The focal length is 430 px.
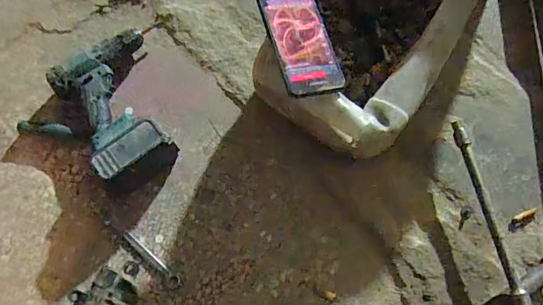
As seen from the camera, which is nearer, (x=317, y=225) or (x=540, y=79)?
(x=317, y=225)

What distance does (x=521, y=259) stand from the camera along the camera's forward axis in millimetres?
599

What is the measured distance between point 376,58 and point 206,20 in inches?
11.76

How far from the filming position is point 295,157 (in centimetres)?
65.9

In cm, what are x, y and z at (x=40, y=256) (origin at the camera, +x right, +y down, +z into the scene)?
(-34.0, 15.4, 64.1)

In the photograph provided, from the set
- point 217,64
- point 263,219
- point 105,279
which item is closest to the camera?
point 105,279

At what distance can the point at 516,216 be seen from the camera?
625mm

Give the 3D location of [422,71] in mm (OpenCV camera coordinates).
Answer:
(199, -107, 557)

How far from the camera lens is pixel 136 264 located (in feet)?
2.058

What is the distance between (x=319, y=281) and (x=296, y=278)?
32 mm

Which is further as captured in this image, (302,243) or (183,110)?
(183,110)

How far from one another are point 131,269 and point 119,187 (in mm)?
125

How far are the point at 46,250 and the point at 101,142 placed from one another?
0.608ft

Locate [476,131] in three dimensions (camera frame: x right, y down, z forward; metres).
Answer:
(0.325, -0.033, 0.663)

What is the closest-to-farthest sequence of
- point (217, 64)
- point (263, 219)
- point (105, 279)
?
point (105, 279), point (263, 219), point (217, 64)

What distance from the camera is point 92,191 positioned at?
0.665m

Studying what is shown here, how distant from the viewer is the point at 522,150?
650 millimetres

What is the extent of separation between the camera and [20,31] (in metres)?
0.752

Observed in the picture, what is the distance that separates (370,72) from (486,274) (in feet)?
1.131

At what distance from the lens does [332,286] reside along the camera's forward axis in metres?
0.607

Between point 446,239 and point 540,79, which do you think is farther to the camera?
point 540,79

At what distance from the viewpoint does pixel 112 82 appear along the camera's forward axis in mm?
692

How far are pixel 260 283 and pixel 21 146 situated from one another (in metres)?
0.436
